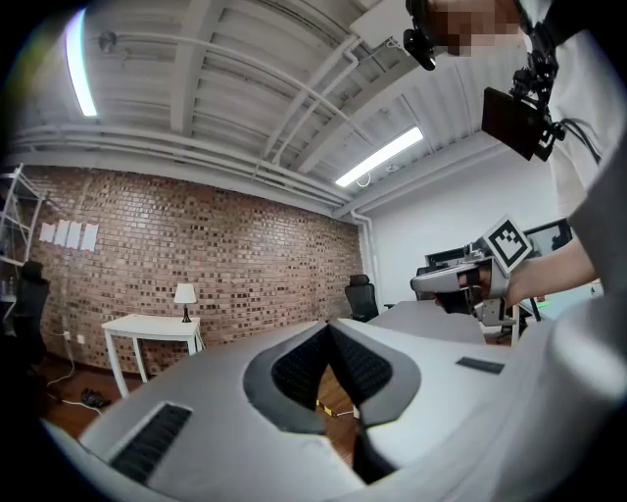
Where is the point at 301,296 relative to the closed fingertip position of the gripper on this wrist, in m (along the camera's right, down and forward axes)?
(-0.295, 0.648, 1.940)

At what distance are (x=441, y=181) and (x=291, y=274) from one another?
282.5 cm

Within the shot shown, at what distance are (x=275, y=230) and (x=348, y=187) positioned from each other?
1676mm

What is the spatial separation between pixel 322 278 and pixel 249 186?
5.806 ft

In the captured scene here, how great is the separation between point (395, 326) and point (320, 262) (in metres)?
1.65

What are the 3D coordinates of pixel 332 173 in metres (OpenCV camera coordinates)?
(0.189, -1.257, 2.324)

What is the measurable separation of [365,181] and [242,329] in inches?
119.53

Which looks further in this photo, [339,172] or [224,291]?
[339,172]

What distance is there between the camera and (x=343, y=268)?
8.933 feet

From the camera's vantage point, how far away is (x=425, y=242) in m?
2.16

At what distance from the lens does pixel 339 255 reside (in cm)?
273.0

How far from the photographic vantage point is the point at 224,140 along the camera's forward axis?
4.744ft

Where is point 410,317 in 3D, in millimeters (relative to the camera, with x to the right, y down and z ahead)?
(717, 557, 1015)

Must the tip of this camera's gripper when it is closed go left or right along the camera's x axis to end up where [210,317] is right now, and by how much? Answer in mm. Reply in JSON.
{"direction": "left", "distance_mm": 1195}

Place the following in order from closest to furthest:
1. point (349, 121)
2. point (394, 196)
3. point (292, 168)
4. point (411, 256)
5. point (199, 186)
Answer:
point (349, 121) → point (199, 186) → point (292, 168) → point (394, 196) → point (411, 256)

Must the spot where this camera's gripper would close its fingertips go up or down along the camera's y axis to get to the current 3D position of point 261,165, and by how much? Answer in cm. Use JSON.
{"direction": "up", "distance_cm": 102.4}

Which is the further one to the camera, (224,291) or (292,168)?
(292,168)

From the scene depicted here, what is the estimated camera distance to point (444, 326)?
27.51 inches

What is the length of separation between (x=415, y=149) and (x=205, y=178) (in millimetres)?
2897

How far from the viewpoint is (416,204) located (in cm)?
227.7

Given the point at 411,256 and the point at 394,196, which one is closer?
the point at 394,196

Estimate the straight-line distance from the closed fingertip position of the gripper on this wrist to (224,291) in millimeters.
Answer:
1770

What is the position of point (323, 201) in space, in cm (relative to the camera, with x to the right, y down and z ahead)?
(4.3, -79.6, 246.9)

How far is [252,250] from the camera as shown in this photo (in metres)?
1.75

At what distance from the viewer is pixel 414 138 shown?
3.388ft

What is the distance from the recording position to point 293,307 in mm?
1933

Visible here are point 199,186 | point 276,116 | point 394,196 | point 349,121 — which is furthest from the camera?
point 394,196
